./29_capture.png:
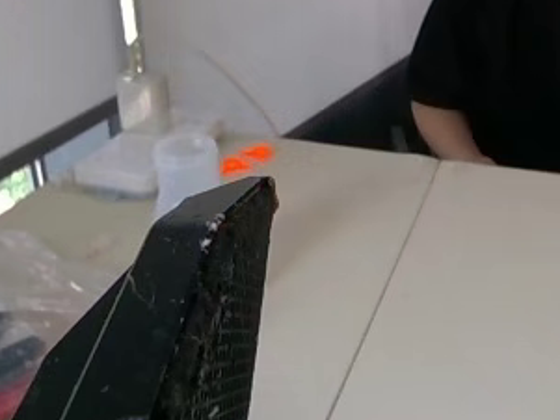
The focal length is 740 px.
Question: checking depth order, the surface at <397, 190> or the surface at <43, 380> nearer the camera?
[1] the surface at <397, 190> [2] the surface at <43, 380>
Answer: 2

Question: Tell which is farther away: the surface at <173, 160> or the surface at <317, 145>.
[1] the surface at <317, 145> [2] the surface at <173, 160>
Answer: 1

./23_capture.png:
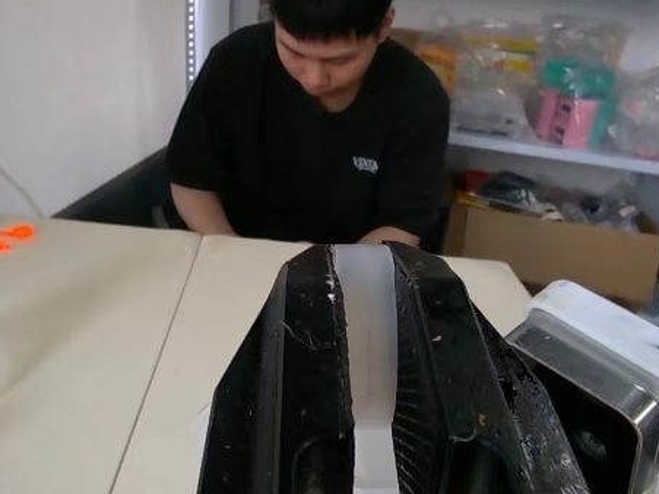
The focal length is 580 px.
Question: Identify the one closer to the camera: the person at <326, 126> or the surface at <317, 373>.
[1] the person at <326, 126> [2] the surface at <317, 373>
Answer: 2

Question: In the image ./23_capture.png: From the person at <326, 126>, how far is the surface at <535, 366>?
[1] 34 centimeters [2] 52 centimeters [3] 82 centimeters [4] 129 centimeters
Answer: 3

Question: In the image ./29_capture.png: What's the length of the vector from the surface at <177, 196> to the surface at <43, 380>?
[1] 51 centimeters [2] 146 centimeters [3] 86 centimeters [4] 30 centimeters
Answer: 1

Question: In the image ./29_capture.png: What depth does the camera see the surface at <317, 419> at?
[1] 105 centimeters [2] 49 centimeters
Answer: 2

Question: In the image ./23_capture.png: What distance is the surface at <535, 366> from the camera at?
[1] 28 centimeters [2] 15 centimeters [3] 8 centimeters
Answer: 2

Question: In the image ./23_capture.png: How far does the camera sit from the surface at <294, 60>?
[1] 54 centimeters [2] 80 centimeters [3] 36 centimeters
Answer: 2

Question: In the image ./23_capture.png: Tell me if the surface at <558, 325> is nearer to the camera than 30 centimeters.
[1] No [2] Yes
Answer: 2

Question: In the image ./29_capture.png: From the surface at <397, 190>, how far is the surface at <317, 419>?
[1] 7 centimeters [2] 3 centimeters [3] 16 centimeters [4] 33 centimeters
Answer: 4

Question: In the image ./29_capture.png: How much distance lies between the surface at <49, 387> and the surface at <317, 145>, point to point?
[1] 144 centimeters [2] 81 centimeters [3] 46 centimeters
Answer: 2

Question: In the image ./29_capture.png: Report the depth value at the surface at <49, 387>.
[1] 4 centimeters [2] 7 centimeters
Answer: 2

